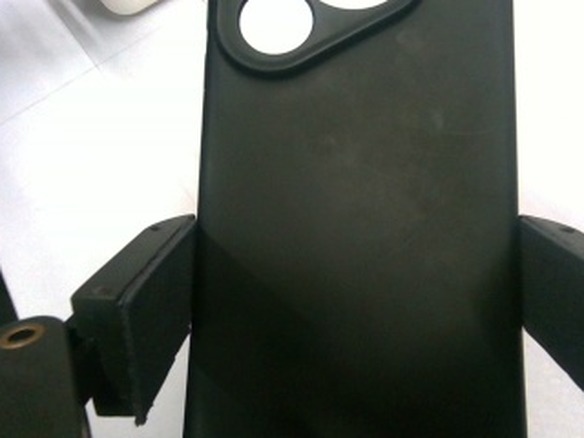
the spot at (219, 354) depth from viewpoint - 8.3 centimeters.
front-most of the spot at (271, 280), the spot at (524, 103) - The spot at (271, 280).
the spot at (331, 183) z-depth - 8.2 centimeters.
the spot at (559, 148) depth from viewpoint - 19.8 centimeters.
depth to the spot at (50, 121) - 27.7 centimeters.
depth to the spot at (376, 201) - 8.2 centimeters.
